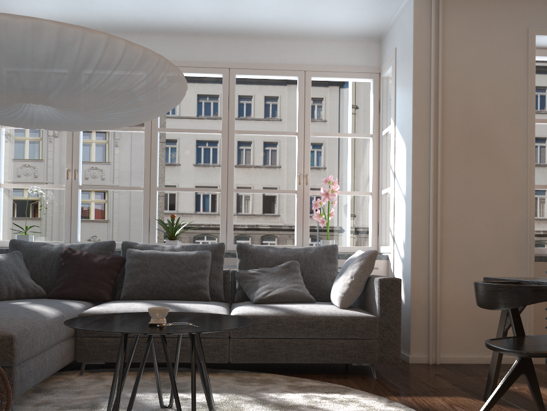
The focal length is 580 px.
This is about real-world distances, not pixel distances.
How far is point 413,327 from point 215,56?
294 cm

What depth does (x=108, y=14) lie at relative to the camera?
16.2 ft

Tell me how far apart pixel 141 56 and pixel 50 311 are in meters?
1.72

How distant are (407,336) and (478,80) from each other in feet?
6.59

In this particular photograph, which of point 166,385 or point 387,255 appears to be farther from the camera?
point 387,255

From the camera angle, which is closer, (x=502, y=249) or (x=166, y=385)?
(x=166, y=385)

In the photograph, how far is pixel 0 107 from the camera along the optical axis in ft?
9.04

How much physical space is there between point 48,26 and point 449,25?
3.23 metres

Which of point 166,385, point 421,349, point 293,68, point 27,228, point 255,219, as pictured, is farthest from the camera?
point 255,219

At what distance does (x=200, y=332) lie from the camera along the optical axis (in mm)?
2226

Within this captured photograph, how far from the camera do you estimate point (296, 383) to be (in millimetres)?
3398

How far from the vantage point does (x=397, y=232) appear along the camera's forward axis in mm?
4669

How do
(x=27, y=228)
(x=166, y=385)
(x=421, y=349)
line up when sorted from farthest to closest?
(x=27, y=228), (x=421, y=349), (x=166, y=385)

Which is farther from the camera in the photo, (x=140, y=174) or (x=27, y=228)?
(x=140, y=174)

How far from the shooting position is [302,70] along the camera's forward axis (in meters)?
5.34

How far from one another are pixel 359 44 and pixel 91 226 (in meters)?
58.6

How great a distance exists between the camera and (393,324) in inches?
144

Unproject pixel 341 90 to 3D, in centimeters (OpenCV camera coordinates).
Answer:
(684, -1150, 5878)

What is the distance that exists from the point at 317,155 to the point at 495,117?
5465 centimetres

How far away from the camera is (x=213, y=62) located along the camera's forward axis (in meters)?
5.28

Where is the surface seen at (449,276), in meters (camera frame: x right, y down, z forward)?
(1.32, 0.53, 4.31)

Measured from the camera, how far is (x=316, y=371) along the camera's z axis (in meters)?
3.84

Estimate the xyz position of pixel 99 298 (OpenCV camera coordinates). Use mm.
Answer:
(-1259, 674, 4114)
